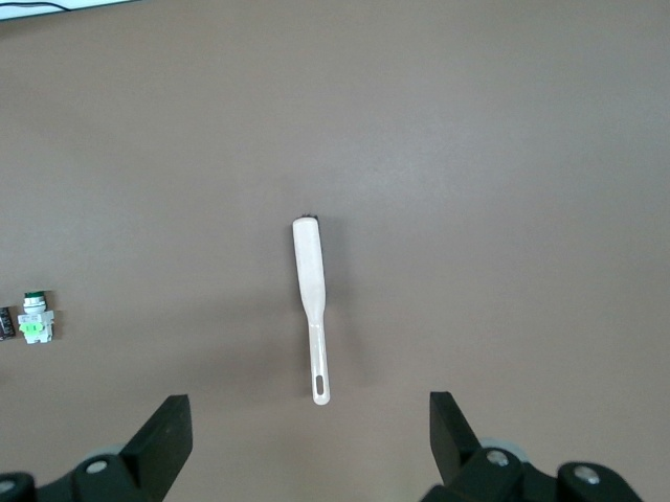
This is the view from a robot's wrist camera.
the spot at [534, 224] z distance from camera (centimetres) = 63.7
nearest pick (the spot at [120, 28], the spot at [450, 471]) = spot at [450, 471]
the spot at [395, 356] / the spot at [239, 369] distance (centimetres) = 25.7
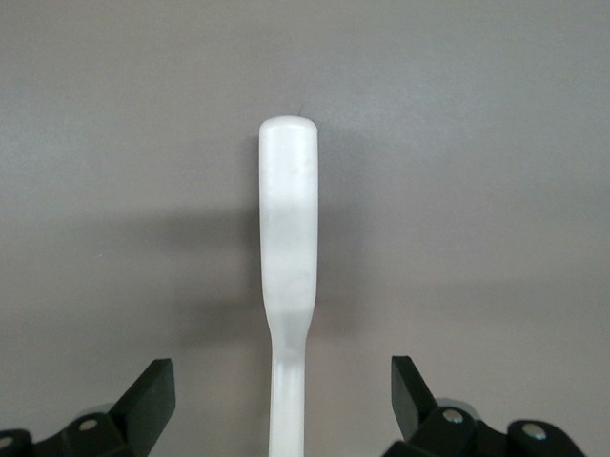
the spot at [272, 420] z distance from camera (centimetres) = 24.7
the spot at [384, 246] / the spot at [272, 420] distance (centimetres) = 14.9
